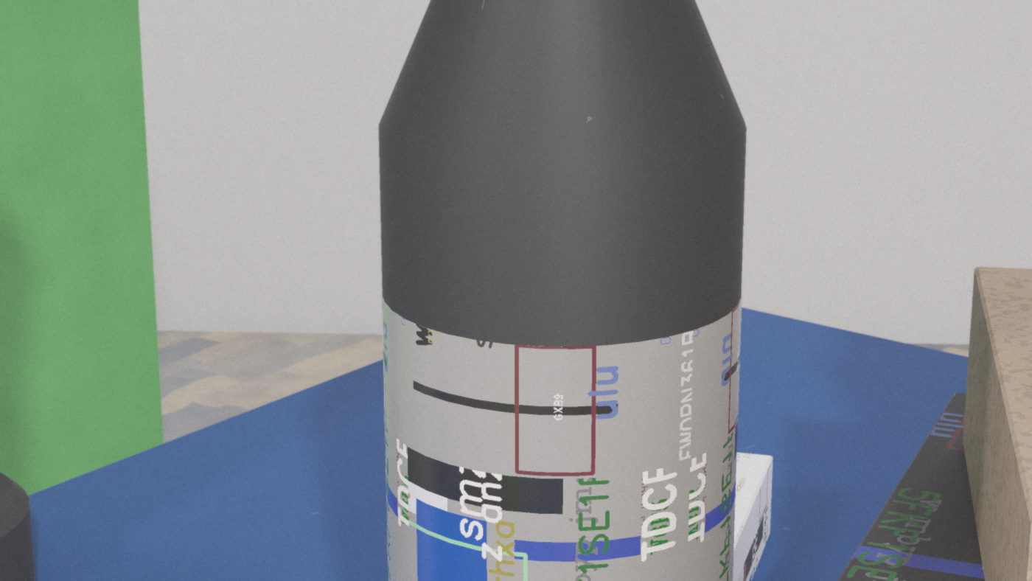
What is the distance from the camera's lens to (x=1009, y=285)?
51.5cm

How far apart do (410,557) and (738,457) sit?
257 mm

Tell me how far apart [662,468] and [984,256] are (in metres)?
2.691

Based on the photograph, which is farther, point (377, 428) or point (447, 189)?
point (377, 428)

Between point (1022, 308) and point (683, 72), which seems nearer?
point (683, 72)

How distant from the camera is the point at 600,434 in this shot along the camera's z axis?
40.4 centimetres

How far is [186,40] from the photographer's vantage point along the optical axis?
2.996 metres

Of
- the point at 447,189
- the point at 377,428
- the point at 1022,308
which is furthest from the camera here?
the point at 377,428

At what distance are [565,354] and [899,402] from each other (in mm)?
426

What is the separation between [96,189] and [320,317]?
197.2 cm

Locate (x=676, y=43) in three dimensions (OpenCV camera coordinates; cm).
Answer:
(3.1, -4.8, 39.9)

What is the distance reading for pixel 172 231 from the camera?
3.084m

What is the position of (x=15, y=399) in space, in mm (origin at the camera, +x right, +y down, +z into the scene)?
(-275, 60, 1123)

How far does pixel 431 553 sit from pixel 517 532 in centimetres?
2.2

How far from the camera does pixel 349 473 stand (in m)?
0.731

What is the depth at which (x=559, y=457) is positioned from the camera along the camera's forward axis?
40.5 centimetres

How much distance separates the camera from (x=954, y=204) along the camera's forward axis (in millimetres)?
2998

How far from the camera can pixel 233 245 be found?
121.44 inches

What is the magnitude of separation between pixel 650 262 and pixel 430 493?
0.223 ft

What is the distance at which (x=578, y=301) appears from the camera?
395 mm

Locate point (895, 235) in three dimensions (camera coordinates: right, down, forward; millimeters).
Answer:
(559, -81, 3017)

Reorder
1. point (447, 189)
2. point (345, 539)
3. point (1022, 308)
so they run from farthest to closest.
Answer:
point (345, 539) → point (1022, 308) → point (447, 189)
